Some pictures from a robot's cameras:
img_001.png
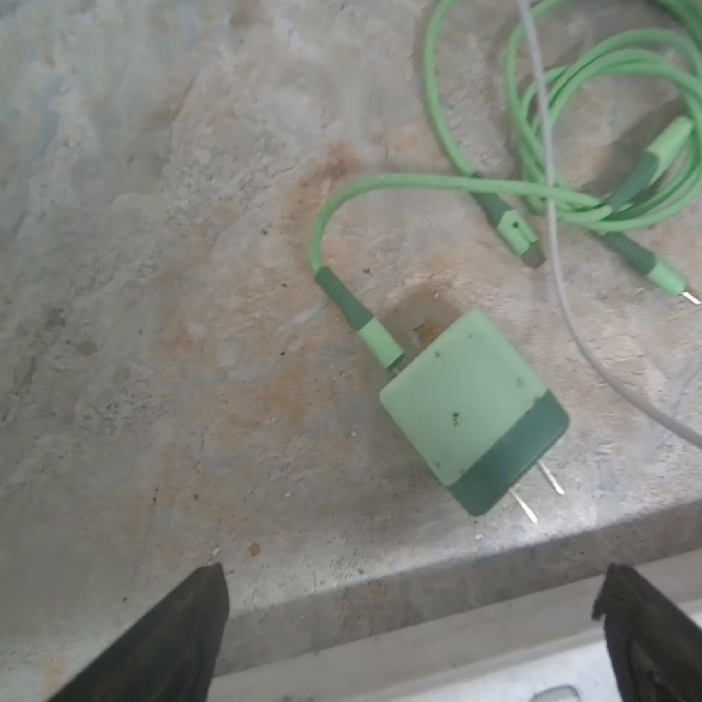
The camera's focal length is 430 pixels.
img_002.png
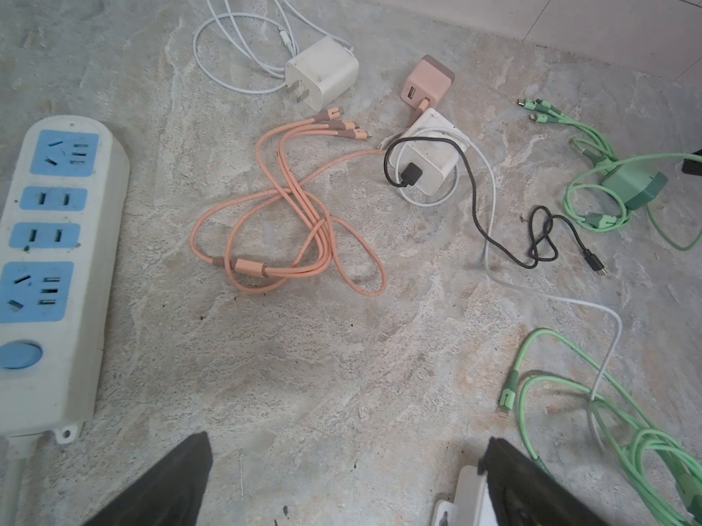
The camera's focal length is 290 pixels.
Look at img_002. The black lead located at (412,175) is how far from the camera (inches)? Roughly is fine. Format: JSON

{"result_in": 11}

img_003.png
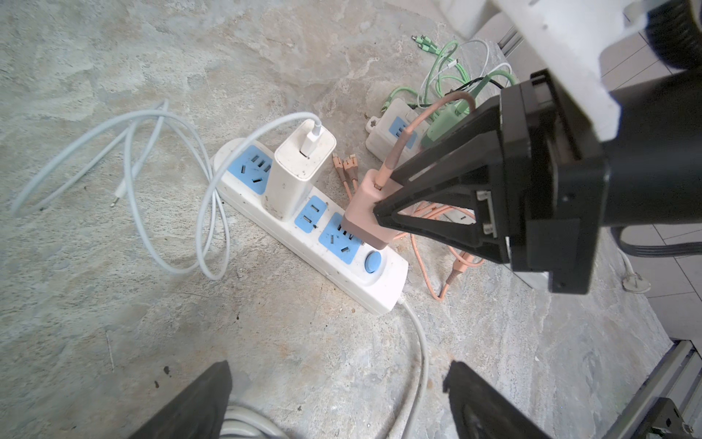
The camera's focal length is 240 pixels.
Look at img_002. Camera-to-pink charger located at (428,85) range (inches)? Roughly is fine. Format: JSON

{"result_in": 12}

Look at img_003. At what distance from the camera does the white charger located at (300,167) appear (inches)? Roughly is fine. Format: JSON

{"result_in": 6}

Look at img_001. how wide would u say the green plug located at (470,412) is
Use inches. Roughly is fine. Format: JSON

{"result_in": 2}

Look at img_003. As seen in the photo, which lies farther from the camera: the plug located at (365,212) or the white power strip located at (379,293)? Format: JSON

{"result": "white power strip"}

